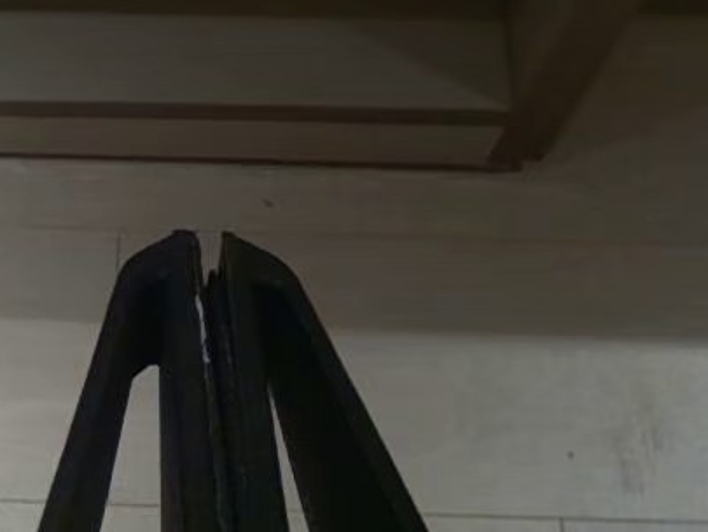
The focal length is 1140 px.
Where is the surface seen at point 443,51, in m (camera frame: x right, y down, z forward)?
(0.054, -0.142, 0.796)

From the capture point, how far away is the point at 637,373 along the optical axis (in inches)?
31.71

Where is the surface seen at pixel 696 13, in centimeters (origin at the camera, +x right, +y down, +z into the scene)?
(24.8, -18.8, 93.7)

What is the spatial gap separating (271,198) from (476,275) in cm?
14.9

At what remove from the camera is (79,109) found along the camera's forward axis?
741 millimetres

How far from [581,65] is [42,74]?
0.34 meters

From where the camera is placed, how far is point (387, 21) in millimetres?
798

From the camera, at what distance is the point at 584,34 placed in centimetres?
71.9

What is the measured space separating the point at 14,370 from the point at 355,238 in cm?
25.2

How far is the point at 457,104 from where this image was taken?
0.78m

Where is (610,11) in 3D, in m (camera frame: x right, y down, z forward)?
(0.139, -0.143, 0.697)

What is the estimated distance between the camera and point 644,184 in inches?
34.11

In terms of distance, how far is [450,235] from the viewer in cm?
82.5

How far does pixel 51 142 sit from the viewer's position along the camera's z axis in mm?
777

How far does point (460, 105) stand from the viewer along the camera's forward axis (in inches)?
30.75

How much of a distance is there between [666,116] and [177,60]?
362mm
